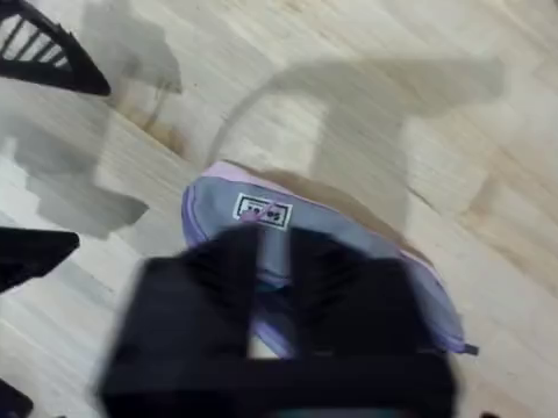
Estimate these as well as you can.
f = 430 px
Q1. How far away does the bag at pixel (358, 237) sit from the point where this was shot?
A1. Approximately 29.9 centimeters

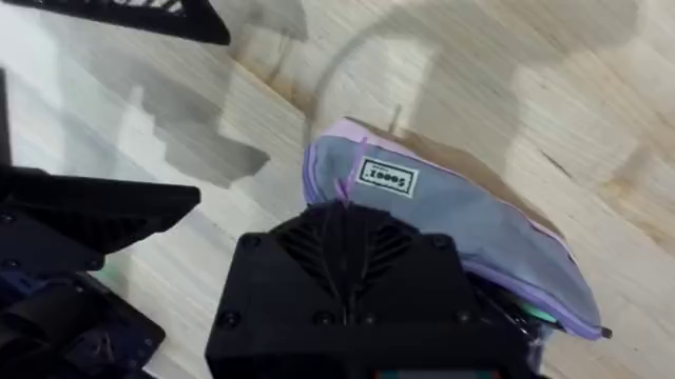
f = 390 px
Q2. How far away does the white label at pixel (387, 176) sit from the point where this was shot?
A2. Approximately 25.5 centimeters

